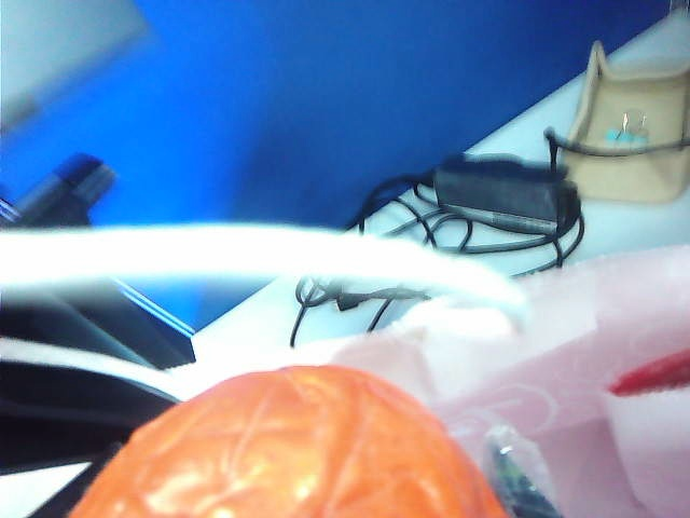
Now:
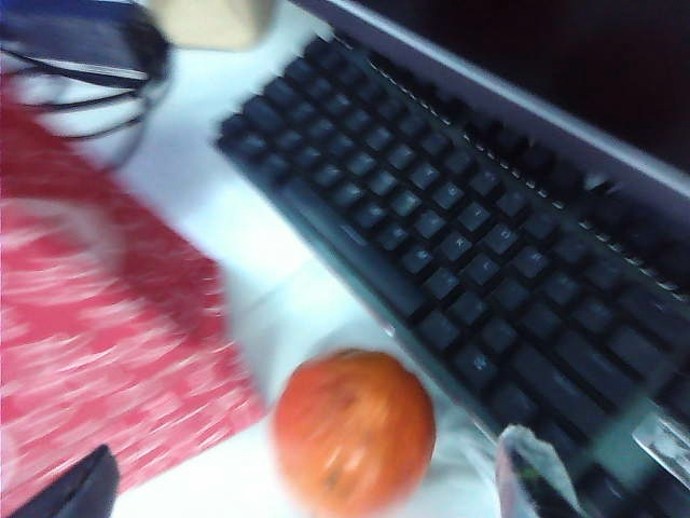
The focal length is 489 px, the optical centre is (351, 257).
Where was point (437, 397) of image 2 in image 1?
out of view
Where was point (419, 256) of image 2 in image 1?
out of view
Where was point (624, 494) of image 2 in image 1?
out of view
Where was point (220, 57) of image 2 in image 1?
[628, 209]
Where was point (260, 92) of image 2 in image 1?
out of view
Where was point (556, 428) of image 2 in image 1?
out of view
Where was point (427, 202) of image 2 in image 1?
out of view
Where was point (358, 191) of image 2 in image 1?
out of view
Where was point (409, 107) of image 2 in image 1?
out of view
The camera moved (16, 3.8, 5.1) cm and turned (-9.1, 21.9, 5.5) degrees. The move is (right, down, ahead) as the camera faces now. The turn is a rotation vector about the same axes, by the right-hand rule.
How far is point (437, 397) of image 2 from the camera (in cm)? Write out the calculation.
Same point in image 1: out of view, so can't triangulate
Depth by eye: about 26.8 cm
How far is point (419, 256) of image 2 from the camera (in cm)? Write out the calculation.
Same point in image 1: out of view, so can't triangulate
Depth by eye: about 27.1 cm
